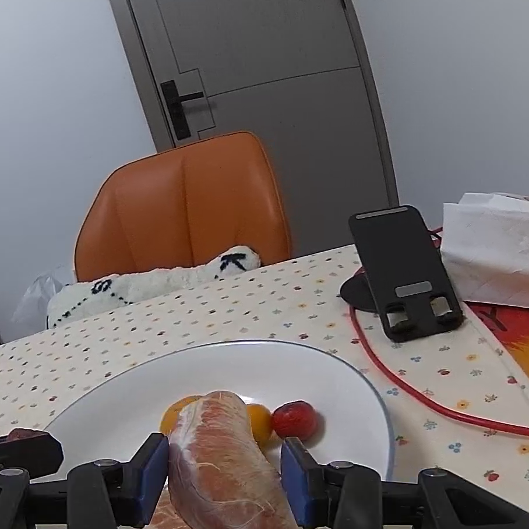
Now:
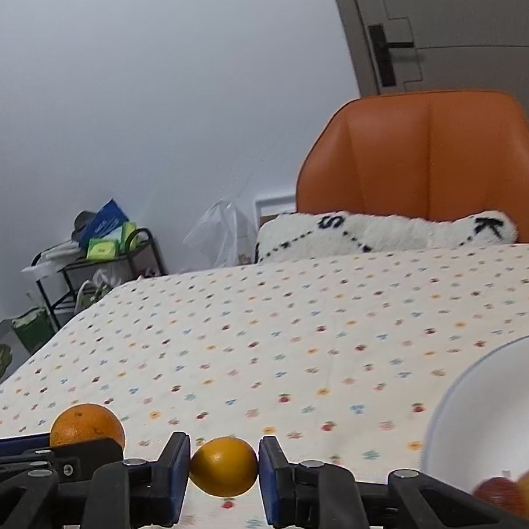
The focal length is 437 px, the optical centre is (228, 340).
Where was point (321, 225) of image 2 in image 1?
[93, 290]
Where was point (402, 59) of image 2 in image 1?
[195, 110]
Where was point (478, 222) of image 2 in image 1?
[223, 259]
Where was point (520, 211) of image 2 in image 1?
[262, 241]
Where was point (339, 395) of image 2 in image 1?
hidden
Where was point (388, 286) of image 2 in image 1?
[97, 341]
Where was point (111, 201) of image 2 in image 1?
out of view
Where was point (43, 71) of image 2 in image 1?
out of view
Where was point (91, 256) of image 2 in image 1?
out of view
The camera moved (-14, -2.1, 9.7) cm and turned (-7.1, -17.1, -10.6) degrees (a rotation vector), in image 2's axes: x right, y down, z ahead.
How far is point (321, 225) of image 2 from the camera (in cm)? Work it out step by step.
Match in image 1: (93, 290)
Lens distortion: too large to triangulate
Depth ≈ 71.8 cm
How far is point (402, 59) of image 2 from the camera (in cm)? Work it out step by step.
Match in image 1: (195, 110)
Lens distortion: too large to triangulate
Depth ≈ 119.4 cm
